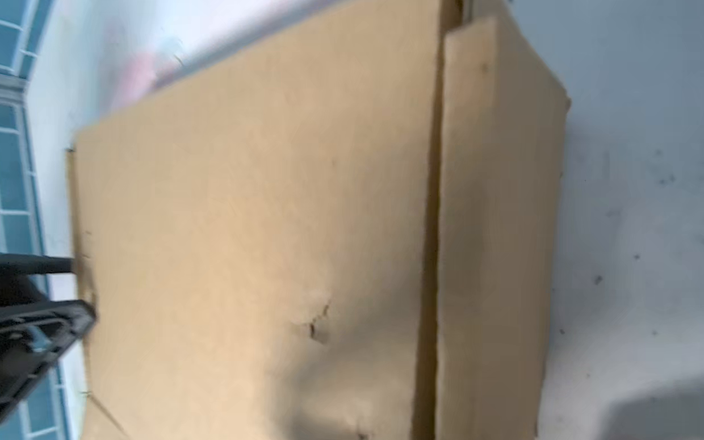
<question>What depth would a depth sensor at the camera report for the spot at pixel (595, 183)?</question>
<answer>97 mm</answer>
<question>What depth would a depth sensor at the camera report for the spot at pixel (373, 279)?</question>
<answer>80 mm</answer>
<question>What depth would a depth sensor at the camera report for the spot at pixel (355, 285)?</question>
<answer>84 mm</answer>
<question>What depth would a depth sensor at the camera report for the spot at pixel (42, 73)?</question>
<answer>578 mm</answer>
